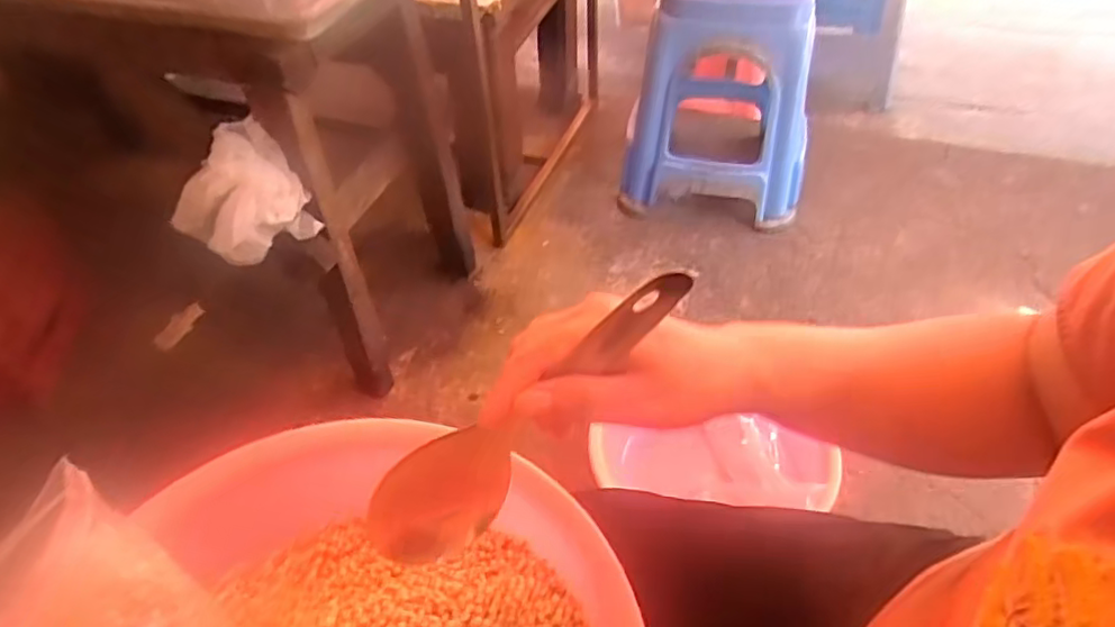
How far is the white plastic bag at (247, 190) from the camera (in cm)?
81.9
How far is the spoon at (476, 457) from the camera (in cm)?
32.2
